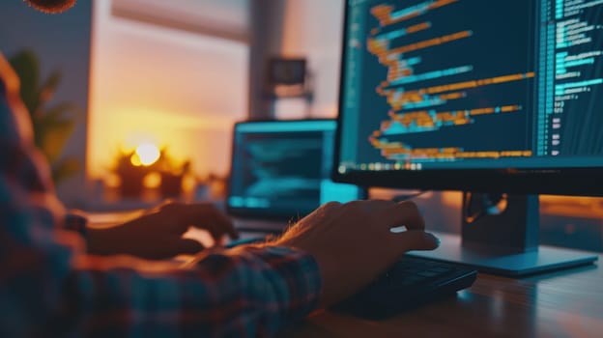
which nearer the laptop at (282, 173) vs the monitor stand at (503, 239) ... the monitor stand
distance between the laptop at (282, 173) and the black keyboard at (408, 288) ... 66.9 cm
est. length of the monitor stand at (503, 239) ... 23.9 cm
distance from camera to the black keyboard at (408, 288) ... 61.1 cm
